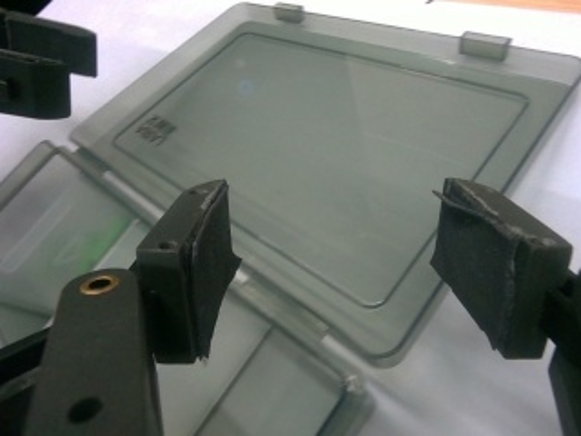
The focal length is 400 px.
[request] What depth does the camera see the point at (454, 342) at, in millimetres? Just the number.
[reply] 125
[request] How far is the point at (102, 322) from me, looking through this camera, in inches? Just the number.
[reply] 2.5
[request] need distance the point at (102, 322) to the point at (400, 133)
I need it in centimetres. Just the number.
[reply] 14.1
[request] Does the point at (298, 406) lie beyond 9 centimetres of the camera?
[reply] Yes
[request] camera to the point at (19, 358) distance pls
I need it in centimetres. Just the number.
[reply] 6.6
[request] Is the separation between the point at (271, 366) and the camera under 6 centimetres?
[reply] No
